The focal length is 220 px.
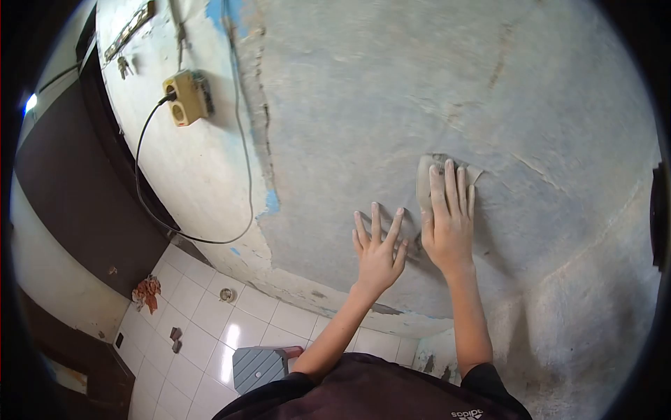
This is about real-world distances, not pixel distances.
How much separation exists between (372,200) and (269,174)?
223mm

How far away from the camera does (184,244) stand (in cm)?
155.5

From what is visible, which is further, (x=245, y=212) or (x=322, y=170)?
(x=245, y=212)

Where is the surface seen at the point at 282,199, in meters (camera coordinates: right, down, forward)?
(-0.132, -0.042, 0.491)

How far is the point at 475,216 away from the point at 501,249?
147 mm

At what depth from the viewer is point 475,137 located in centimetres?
24.5

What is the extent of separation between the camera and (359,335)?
1.289 meters

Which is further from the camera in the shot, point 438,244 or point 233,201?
point 233,201

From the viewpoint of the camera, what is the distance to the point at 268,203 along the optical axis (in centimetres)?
51.8

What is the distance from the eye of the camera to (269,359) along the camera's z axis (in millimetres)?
792

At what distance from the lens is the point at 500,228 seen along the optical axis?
1.145 ft

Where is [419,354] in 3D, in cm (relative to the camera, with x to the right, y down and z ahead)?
(52.8, 90.4, 114.0)

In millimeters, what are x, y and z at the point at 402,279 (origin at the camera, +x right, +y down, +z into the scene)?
(203, 203, 655)

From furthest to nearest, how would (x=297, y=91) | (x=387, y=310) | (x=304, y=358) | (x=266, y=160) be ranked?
(x=387, y=310)
(x=266, y=160)
(x=304, y=358)
(x=297, y=91)

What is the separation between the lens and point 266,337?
4.105ft

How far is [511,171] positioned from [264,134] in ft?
1.413

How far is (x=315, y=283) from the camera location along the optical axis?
884 mm

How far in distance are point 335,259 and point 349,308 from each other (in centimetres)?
26.2

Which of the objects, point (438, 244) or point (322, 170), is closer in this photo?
point (438, 244)

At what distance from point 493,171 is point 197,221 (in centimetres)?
107.2

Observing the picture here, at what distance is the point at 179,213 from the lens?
33.66 inches

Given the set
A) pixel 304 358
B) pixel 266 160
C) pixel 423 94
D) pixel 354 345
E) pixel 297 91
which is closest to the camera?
pixel 423 94

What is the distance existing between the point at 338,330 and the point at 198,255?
1.657 metres
